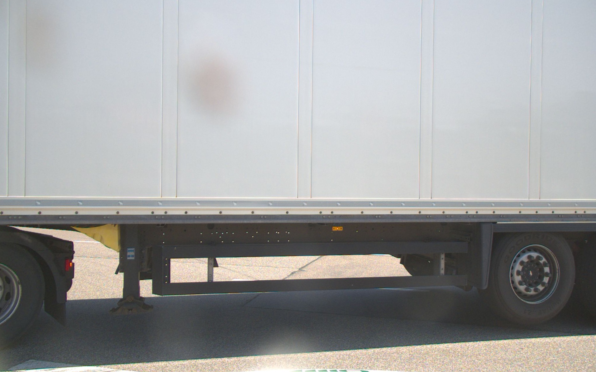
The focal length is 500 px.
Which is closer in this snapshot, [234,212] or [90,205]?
[90,205]

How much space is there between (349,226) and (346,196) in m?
0.37

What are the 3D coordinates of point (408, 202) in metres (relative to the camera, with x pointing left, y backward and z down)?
(-1.07, -4.86, 0.15)

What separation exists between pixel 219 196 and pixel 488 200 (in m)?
2.69

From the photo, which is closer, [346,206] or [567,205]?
[346,206]

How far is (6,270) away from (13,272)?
150 millimetres

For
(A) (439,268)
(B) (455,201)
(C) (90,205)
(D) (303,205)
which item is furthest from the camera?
(A) (439,268)

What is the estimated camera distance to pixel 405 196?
16.9ft

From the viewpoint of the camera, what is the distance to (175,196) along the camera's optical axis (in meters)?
4.72

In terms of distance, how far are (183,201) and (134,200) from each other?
0.42 m

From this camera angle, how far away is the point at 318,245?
7.20m

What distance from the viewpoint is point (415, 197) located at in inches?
205

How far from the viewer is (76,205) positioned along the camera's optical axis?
427 cm

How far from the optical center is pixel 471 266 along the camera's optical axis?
5.22 meters

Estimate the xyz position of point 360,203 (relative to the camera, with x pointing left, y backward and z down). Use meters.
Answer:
(-0.59, -4.76, 0.15)

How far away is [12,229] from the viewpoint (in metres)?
4.25

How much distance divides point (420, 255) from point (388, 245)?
65 cm

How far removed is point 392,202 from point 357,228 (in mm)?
414

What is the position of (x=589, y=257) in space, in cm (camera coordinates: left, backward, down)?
(-341, -586, 80)

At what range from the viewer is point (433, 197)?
5.28m

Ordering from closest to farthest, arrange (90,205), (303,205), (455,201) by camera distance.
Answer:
(90,205), (303,205), (455,201)

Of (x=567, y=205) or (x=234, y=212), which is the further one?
(x=567, y=205)

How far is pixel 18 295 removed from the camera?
4.43 m
